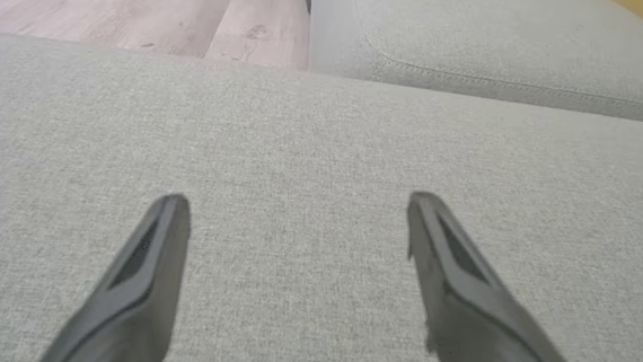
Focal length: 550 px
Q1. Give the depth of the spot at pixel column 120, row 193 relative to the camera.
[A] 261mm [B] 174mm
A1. A

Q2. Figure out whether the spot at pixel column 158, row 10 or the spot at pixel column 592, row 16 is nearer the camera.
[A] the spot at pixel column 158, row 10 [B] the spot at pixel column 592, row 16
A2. B

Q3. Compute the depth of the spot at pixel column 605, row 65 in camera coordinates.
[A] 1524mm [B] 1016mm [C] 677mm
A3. C

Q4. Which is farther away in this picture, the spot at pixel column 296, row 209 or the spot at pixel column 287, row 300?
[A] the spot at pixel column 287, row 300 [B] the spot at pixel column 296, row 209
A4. B

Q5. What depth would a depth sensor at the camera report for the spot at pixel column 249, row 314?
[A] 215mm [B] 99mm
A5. A

